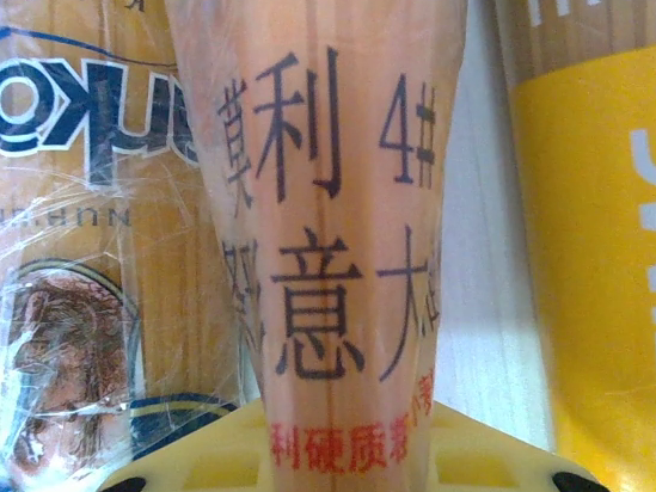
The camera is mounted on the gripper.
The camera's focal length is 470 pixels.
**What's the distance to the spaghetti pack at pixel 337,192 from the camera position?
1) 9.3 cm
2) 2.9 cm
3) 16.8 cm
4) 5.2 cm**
4) 5.2 cm

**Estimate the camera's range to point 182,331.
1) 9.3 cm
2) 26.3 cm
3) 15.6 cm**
1) 9.3 cm

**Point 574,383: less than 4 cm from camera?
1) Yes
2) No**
2) No

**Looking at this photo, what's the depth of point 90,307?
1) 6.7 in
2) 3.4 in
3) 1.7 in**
2) 3.4 in

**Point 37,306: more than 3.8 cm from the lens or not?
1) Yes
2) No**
1) Yes

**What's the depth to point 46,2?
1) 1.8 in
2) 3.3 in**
2) 3.3 in

